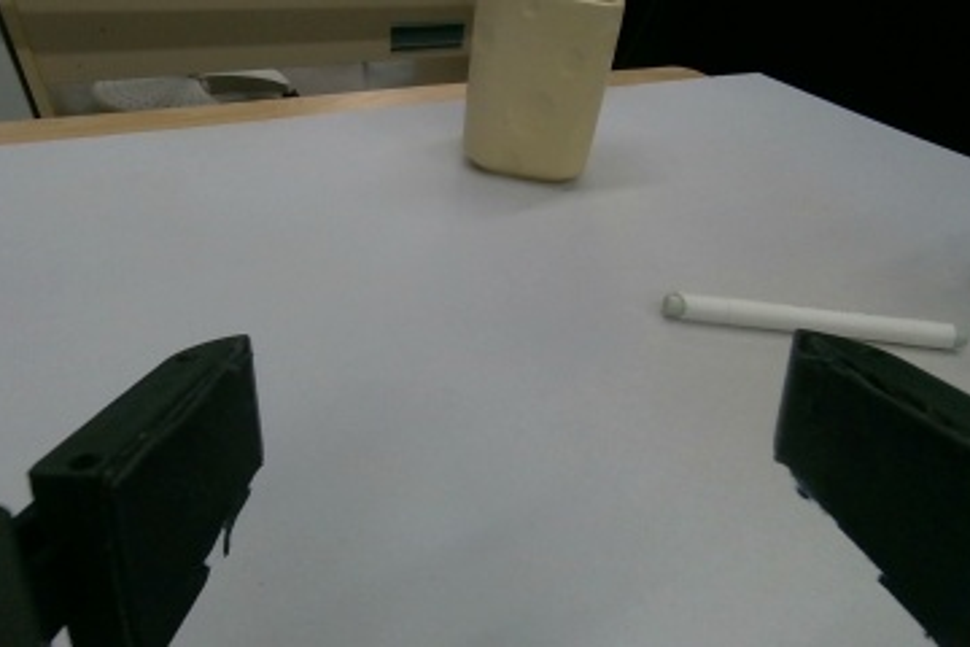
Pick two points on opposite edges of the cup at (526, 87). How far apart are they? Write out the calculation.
Real size ≈ 8.0 cm
Edge pixels: (466, 83), (601, 92)
Size in the image = √((601 − 466)² + (92 − 83)²) = 135 px
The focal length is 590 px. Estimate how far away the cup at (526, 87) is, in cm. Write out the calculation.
Depth = focal length × real size ÷ size in the image = 590 × 8.0 ÷ 135 = 35.0 cm
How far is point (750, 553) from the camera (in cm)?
19.1
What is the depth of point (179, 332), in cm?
24.7
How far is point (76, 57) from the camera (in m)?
1.196
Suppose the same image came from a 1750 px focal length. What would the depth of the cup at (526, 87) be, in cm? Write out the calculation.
Depth = focal length × real size ÷ size in the image = 1750 × 8.0 ÷ 135 = 103.7 cm
